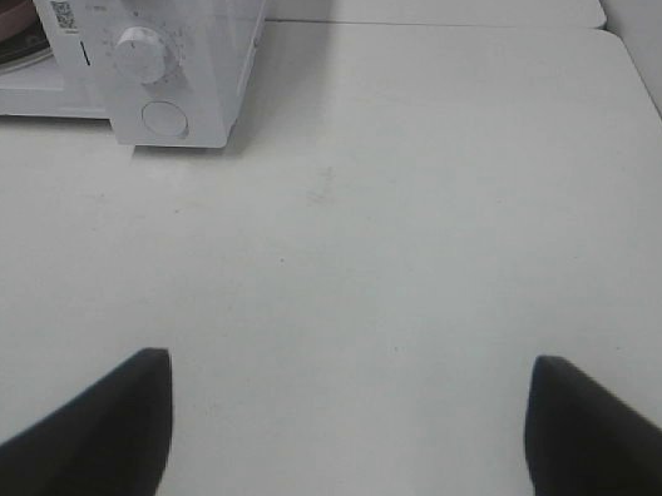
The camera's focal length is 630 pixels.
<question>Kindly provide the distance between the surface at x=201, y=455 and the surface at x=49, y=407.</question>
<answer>0.102 m</answer>
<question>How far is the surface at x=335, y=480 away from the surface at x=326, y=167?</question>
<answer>0.265 m</answer>
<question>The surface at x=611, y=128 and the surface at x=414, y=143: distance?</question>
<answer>0.179 m</answer>
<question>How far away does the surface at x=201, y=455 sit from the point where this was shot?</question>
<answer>0.372 m</answer>
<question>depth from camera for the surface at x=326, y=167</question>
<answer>0.532 m</answer>
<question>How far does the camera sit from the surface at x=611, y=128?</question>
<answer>0.556 m</answer>
